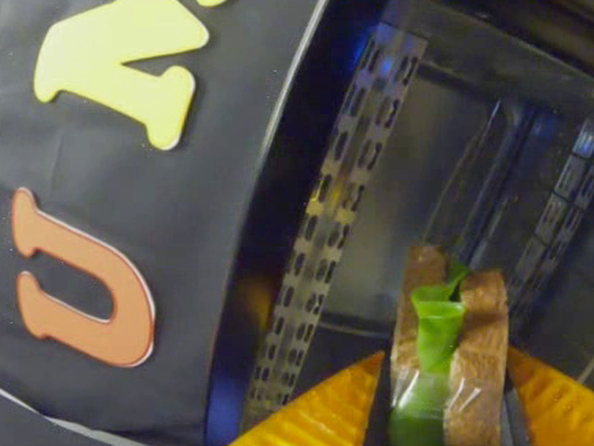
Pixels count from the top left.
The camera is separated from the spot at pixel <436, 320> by 0.12 m.
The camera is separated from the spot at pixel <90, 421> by 0.83 m.
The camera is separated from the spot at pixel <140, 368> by 0.75 m.
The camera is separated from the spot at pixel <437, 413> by 0.11 m.
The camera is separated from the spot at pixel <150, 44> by 0.53 m.
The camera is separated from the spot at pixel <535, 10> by 0.09 m.
